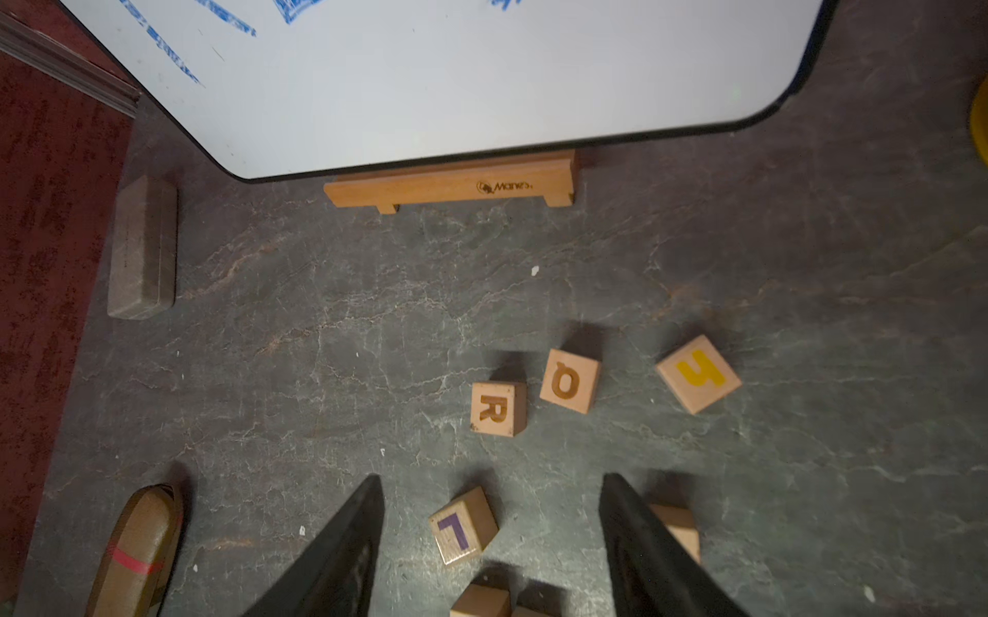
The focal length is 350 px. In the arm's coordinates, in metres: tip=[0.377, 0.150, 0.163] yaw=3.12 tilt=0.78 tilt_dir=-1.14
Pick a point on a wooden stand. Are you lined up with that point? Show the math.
Wooden stand: pixel (530, 174)
Where the gripper would land if lowered vertically: (580, 434)
Gap right in the image ≈ -0.012 m
Gap up in the image ≈ 0.145 m
Image right, in the arm's axes = (cos(yaw), sin(yaw)) = (cos(3.12), sin(3.12)) = (-1.000, 0.022)
Image up, in the arm's axes = (-sin(yaw), cos(yaw)) = (-0.022, -1.000)
Move = gap right × image right + gap up × image up = -0.012 × (-1.000, 0.022) + 0.145 × (-0.022, -1.000) = (0.009, -0.145) m
Goal = tip + move = (0.377, 0.150) + (0.009, -0.145) = (0.386, 0.005) m
Length of the move = √(0.009² + (-0.145)²) = 0.145 m
Lined up (within 0.02 m)? 0.145 ≥ 0.02, so no
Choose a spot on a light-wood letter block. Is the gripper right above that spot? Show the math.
Light-wood letter block: pixel (701, 380)
Where the gripper would land if lowered vertically: (580, 434)
Gap right in the image ≈ 0.069 m
Gap up in the image ≈ 0.033 m
Image right, in the arm's axes = (cos(yaw), sin(yaw)) = (cos(3.12), sin(3.12)) = (-1.000, 0.022)
Image up, in the arm's axes = (-sin(yaw), cos(yaw)) = (-0.022, -1.000)
Move = gap right × image right + gap up × image up = 0.069 × (-1.000, 0.022) + 0.033 × (-0.022, -1.000) = (-0.070, -0.031) m
Goal = tip + move = (0.377, 0.150) + (-0.070, -0.031) = (0.307, 0.119) m
Length of the move = √((-0.070)² + (-0.031)²) = 0.077 m
Lined up (within 0.02 m)? 0.077 ≥ 0.02, so no
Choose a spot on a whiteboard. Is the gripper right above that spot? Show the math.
Whiteboard: pixel (300, 86)
Where the gripper would land if lowered vertically: (580, 434)
Gap right in the image ≈ -0.148 m
Gap up in the image ≈ 0.206 m
Image right, in the arm's axes = (cos(yaw), sin(yaw)) = (cos(3.12), sin(3.12)) = (-1.000, 0.022)
Image up, in the arm's axes = (-sin(yaw), cos(yaw)) = (-0.022, -1.000)
Move = gap right × image right + gap up × image up = -0.148 × (-1.000, 0.022) + 0.206 × (-0.022, -1.000) = (0.143, -0.209) m
Goal = tip + move = (0.377, 0.150) + (0.143, -0.209) = (0.520, -0.059) m
Length of the move = √(0.143² + (-0.209)²) = 0.253 m
Lined up (within 0.02 m)? 0.253 ≥ 0.02, so no
